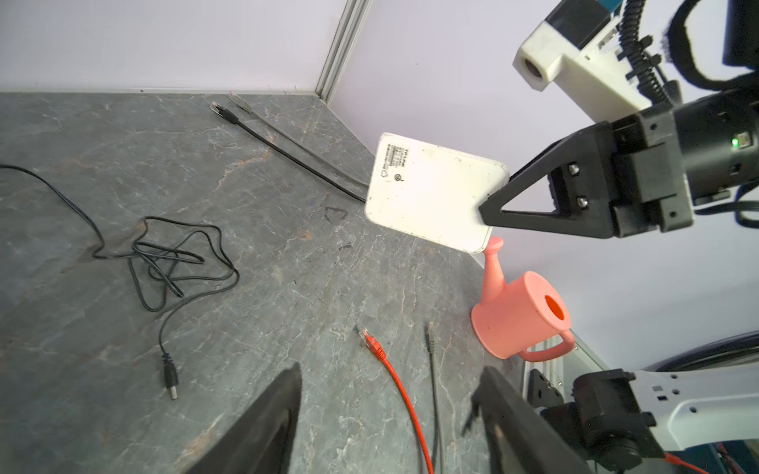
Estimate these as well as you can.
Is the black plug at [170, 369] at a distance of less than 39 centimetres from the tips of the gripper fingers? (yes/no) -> yes
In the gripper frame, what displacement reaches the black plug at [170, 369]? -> left by 18.0 centimetres, down by 11.1 centimetres and forward by 9.5 centimetres
